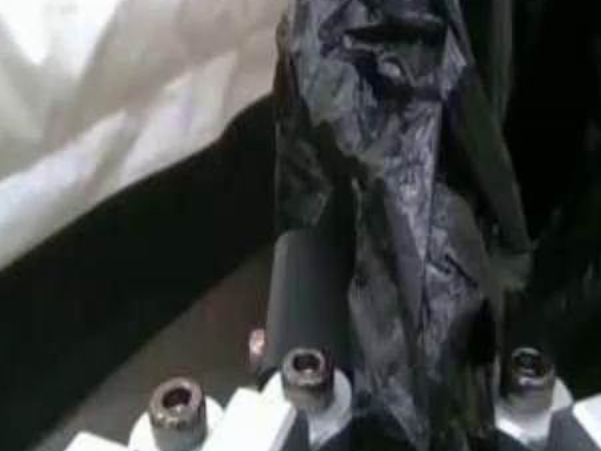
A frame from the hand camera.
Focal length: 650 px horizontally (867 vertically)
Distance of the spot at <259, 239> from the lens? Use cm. approx. 60 centimeters
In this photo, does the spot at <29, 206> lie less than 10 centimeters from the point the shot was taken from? no
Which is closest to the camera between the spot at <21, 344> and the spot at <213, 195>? the spot at <21, 344>
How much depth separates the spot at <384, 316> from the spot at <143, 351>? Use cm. approx. 41 centimeters
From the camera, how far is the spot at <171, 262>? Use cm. approx. 51 centimeters
